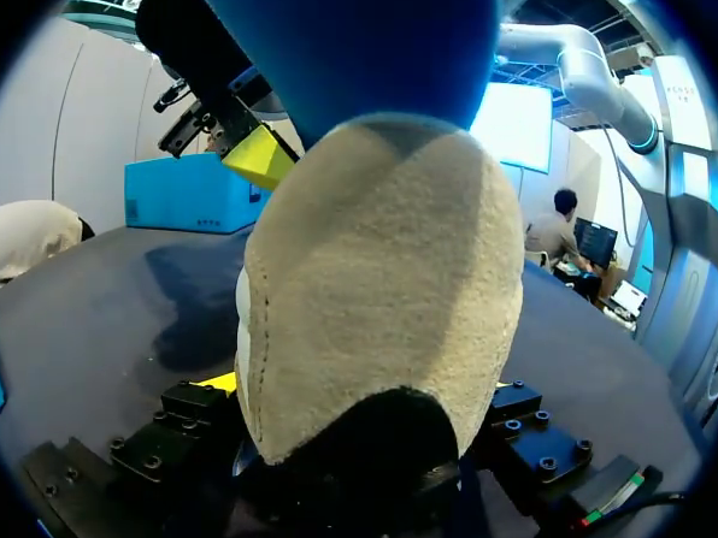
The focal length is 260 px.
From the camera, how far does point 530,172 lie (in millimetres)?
1514

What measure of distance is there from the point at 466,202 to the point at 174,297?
23.8 cm

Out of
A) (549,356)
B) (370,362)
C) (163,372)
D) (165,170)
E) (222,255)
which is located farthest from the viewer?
(165,170)

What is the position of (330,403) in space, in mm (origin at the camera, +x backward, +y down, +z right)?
(-46, 27, -6)

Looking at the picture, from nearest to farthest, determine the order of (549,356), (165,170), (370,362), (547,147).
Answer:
1. (370,362)
2. (549,356)
3. (165,170)
4. (547,147)

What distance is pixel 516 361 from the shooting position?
167 millimetres

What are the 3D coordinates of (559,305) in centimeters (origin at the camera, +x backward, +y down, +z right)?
(-28.8, 5.1, 29.7)

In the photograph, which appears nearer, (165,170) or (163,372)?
(163,372)

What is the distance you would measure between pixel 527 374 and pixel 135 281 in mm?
378

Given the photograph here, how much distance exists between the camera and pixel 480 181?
4.7cm

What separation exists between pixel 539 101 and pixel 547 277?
159.9 cm

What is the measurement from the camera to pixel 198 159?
337 mm

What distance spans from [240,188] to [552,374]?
494 millimetres

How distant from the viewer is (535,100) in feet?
3.715

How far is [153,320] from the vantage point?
149 millimetres

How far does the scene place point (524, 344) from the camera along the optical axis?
7.47 inches

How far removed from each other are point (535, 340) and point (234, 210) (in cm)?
46.2

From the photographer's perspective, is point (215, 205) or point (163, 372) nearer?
point (163, 372)

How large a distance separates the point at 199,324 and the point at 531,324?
31.6cm

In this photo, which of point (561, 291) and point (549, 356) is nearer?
point (549, 356)

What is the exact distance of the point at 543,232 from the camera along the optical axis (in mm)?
1544

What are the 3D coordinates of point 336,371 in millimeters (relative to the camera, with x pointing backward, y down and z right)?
(-46, 20, -4)

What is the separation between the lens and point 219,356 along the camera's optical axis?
136 mm
